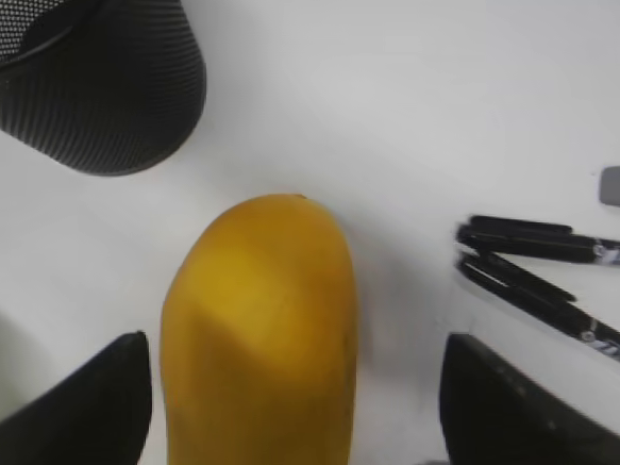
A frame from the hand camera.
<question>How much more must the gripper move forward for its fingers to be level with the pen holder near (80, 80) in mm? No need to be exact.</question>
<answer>31 mm.</answer>
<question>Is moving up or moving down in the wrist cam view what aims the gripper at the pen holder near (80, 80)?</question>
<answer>Up.</answer>
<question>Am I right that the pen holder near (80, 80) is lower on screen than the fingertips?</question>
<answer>No.</answer>
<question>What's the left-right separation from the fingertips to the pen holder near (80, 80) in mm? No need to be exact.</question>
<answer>Left by 51 mm.</answer>
